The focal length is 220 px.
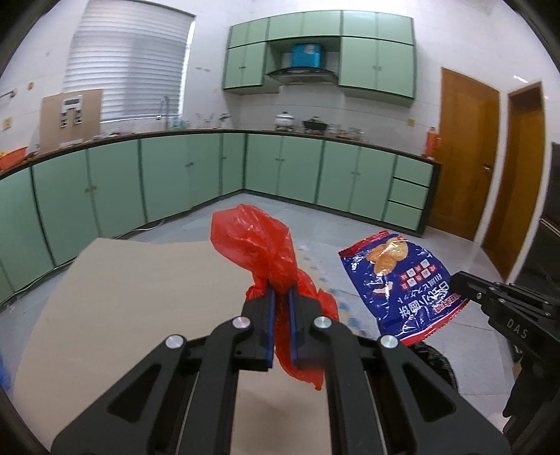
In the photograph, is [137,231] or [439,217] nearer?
[137,231]

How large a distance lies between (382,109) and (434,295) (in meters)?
2.63

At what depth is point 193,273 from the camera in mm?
374

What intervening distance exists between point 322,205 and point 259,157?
3.014ft

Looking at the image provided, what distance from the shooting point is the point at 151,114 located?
1.67 meters

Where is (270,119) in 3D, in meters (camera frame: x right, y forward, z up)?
(-0.164, 2.715, 1.532)

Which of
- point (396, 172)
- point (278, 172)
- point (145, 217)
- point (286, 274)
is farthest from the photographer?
point (278, 172)

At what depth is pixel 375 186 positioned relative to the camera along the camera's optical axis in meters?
1.94

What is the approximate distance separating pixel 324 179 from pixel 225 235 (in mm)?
2158

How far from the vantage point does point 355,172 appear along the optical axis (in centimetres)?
197.7

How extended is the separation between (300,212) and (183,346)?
7.033ft

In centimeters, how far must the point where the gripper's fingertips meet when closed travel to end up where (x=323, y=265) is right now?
127.5

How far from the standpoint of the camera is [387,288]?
0.575ft

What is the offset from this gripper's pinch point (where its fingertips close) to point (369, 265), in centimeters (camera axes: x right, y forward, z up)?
(8.7, 6.9, 0.0)

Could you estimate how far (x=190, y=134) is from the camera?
163.9cm

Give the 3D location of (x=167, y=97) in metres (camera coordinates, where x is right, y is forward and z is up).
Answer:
(-1.140, 1.616, 1.315)

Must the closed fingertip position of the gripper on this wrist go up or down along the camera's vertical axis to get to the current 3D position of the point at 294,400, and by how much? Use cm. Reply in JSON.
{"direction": "down", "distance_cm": 15.5}

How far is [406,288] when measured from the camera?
0.17m

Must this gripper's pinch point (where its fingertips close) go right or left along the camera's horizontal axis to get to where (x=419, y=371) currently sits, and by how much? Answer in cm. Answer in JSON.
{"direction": "right", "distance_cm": 4.5}

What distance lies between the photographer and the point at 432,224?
223.8 cm

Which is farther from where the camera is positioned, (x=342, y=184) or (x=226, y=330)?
(x=342, y=184)

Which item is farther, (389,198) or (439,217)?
(439,217)

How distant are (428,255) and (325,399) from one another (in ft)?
0.64

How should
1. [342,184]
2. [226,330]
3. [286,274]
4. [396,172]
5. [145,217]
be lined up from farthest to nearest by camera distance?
[342,184]
[396,172]
[145,217]
[286,274]
[226,330]

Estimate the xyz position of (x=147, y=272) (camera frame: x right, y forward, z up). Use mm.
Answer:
(-264, 355, -84)

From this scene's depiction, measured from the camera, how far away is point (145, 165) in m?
1.35

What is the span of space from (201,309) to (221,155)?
2.09 m
